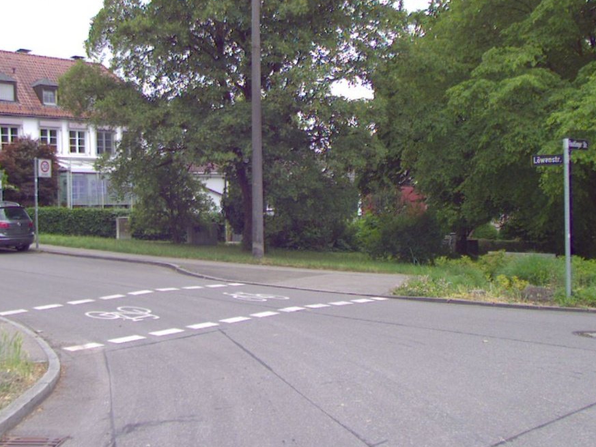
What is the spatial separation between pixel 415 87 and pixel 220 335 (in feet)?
63.5

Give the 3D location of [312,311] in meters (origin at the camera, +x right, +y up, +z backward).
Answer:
(0.21, -1.39, -11.24)

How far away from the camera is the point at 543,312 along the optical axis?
12205 mm

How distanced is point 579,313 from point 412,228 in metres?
17.3

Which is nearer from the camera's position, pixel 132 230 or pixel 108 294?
pixel 108 294

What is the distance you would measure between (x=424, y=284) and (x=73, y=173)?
27.4m

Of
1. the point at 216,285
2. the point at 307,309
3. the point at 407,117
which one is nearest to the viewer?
the point at 307,309

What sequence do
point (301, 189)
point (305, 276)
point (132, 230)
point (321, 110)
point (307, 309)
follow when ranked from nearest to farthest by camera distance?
point (307, 309), point (305, 276), point (321, 110), point (301, 189), point (132, 230)

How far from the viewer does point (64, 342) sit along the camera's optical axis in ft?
28.3

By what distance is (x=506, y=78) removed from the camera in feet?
71.7

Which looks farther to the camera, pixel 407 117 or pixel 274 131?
pixel 407 117

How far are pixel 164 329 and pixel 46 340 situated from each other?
1719 millimetres

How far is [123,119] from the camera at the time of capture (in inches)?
890

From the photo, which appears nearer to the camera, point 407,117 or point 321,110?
point 321,110

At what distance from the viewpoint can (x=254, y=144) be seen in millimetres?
21237

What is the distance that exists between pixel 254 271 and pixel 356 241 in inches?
750

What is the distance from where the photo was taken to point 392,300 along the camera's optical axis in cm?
1312

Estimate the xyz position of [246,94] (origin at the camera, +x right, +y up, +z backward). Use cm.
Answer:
(-200, 475, -2599)

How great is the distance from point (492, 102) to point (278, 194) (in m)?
7.03

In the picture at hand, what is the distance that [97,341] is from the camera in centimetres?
872

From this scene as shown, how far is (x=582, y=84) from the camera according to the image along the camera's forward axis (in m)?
22.9

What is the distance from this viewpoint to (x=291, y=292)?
13948mm

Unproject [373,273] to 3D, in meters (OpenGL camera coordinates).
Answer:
(1.97, -1.31, -18.95)
